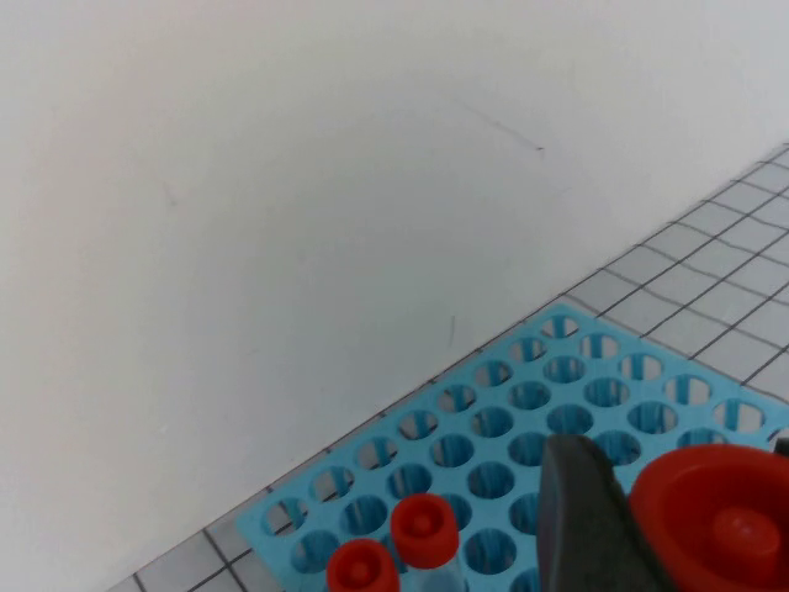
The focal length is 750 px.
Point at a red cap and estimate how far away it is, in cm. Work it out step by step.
Position in the image: (425, 537)
Opposite edges: (415, 494), (433, 567)
Span in pixels = √((433 - 415)² + (567 - 494)²) = 75 px
Actual span ≈ 3.4 cm
Depth = focal length × actual span / span in pixels = 750 × 3.4 / 75 = 34.0 cm
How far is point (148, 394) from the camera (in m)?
0.45
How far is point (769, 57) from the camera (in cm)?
70.1
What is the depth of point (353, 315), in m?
0.52
